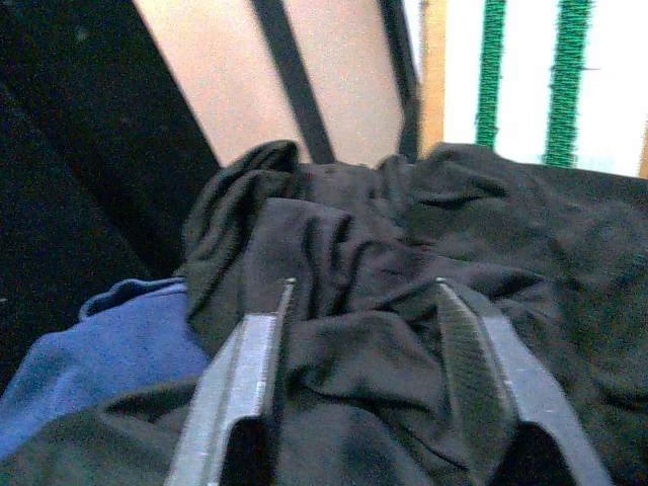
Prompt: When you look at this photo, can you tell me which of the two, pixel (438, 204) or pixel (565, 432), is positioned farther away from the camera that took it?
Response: Pixel (438, 204).

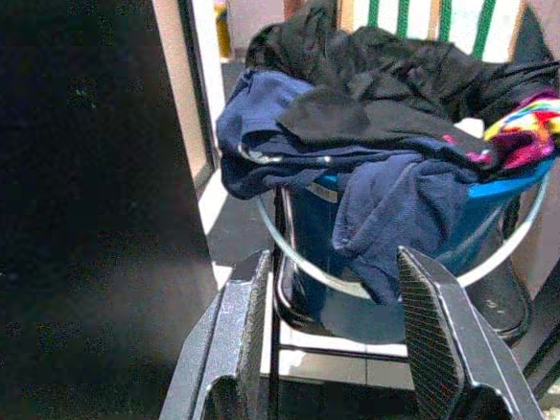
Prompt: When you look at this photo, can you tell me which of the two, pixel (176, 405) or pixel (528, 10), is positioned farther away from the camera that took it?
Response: Pixel (528, 10).

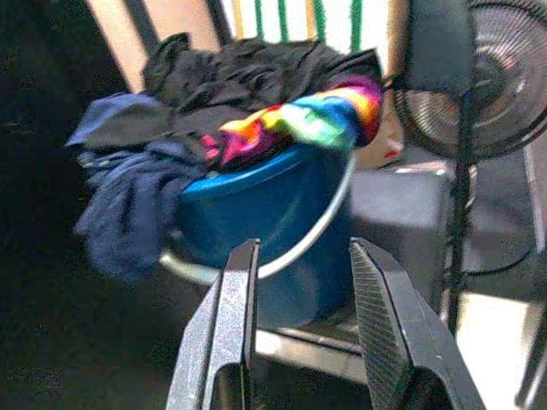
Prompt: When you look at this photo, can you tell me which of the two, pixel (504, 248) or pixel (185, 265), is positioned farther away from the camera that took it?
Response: Pixel (504, 248).

